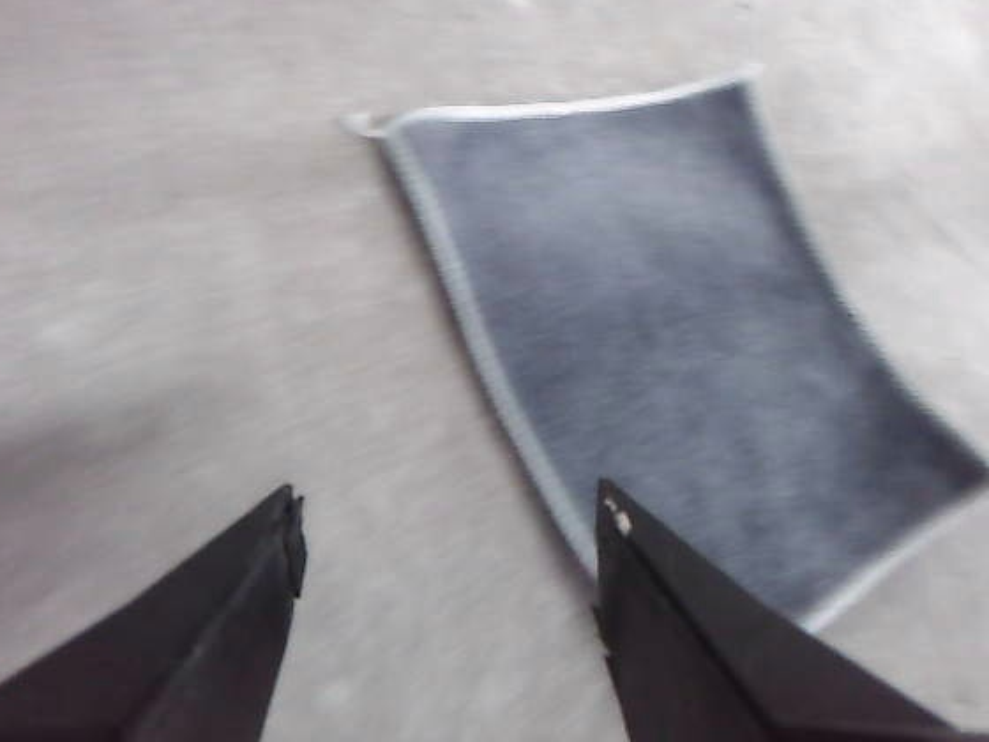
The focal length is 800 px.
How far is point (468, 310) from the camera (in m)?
0.310
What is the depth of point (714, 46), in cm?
48.2
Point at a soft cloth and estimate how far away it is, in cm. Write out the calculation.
Location: (664, 343)
Edge pixels: (528, 106), (832, 593)
Span in pixels = √((832 - 528)² + (593 - 106)²) = 574 px
Actual span ≈ 24.9 cm
Depth = focal length · actual span / span in pixels = 800 · 24.9 / 574 = 34.7 cm
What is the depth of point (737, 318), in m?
0.380
